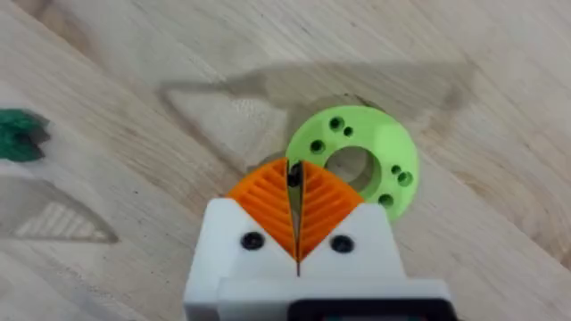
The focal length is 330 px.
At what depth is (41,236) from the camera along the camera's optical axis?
23.6cm

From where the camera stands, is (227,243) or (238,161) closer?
(227,243)

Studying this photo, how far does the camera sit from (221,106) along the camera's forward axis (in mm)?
223

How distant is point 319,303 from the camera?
3.84 inches

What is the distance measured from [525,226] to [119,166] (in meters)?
0.297

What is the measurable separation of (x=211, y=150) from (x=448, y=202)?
17.5 centimetres

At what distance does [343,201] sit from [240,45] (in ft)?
0.408

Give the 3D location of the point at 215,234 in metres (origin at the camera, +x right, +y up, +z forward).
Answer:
(-0.032, -0.034, 0.143)

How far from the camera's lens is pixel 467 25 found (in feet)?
0.711

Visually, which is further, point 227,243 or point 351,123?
point 351,123

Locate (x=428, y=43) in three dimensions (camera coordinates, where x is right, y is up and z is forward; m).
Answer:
(0.093, 0.076, 0.218)

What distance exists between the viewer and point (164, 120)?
0.733 ft

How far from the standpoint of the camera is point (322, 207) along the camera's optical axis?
0.162m

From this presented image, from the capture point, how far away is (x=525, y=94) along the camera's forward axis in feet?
0.739

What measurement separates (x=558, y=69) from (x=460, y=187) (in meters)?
0.102

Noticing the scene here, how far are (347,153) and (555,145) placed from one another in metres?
0.149

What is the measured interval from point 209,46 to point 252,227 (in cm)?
13.0

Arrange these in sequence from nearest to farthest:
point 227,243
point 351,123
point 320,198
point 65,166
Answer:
point 227,243 → point 320,198 → point 351,123 → point 65,166

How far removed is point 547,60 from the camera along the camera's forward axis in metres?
0.222

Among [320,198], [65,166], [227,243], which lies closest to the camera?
[227,243]

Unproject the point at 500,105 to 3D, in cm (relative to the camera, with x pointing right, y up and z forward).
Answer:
(14.6, 3.5, 22.6)

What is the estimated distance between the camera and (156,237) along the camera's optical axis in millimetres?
237

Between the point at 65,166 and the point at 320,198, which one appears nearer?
the point at 320,198
